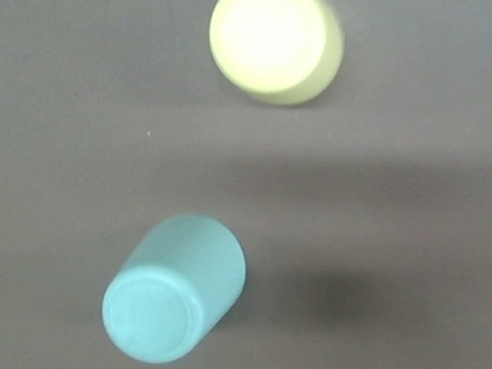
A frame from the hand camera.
Where the mint cup at (175, 284) is the reference, is the yellow cup at (274, 39) right or left of it in the photo?
Right.
Is the mint cup at (175, 284) less than 42 mm wide? Yes or no?
No.
The yellow cup at (274, 39) is the goal: which vertical direction on screen gets the mint cup at (175, 284) there?
Up.
